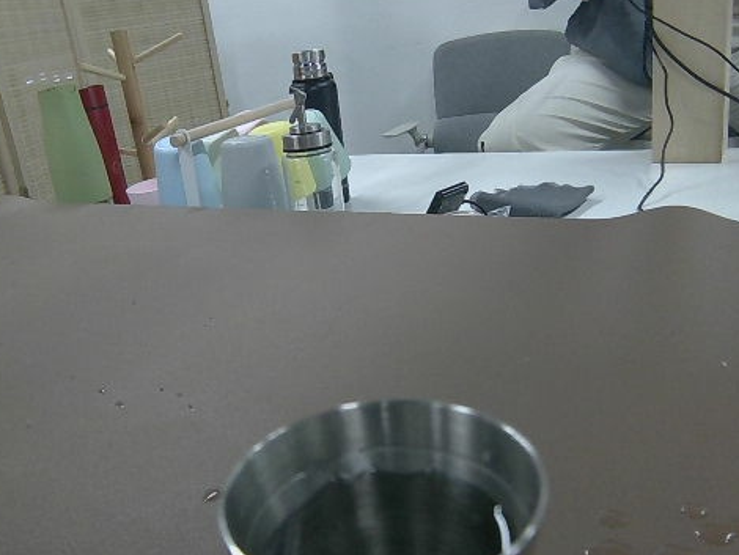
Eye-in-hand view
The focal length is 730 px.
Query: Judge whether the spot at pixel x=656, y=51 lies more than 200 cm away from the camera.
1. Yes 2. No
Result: 2.
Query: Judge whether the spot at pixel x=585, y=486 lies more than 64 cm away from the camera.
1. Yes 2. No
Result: 2.
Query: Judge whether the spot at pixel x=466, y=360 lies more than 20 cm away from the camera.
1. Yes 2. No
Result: 1.
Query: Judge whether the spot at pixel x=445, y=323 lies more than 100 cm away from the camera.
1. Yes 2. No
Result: 2.
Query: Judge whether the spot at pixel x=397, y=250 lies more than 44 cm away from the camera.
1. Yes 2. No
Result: 1.
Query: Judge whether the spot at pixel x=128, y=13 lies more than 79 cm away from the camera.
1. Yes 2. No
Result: 1.
